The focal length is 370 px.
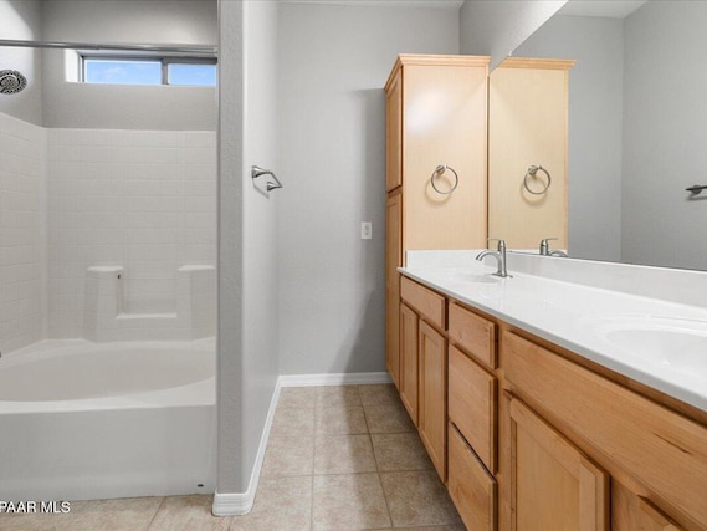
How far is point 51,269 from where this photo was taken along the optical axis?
2096 mm

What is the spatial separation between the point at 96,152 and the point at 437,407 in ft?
7.50

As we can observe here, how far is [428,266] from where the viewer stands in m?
2.13

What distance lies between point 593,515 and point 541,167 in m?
1.46

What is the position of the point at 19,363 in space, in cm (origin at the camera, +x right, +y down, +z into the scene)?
(-167, 49, 182)

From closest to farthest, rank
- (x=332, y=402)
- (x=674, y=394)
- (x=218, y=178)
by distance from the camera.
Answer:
(x=674, y=394) → (x=218, y=178) → (x=332, y=402)

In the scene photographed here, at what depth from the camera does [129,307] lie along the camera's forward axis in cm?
218

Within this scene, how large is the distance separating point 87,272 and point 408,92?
6.91 ft

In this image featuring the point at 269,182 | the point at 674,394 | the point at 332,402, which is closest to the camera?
the point at 674,394

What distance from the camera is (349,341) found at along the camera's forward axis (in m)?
2.58

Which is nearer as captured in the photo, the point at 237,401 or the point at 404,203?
the point at 237,401

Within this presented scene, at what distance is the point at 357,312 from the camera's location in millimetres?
2580

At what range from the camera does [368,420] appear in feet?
6.69

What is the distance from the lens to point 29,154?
199 centimetres

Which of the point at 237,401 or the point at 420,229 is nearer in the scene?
the point at 237,401

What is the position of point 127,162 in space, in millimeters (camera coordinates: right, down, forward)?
(-1331, -606, 2155)

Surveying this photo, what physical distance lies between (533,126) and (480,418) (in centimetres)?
139

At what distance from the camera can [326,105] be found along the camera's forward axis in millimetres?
2500

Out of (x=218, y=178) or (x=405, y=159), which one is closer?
(x=218, y=178)

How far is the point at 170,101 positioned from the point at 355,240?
141 cm

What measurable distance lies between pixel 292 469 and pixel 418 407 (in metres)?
0.61

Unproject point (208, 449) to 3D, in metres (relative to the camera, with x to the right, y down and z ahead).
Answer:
(-0.55, 0.69, 1.39)

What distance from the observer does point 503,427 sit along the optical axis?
916 millimetres
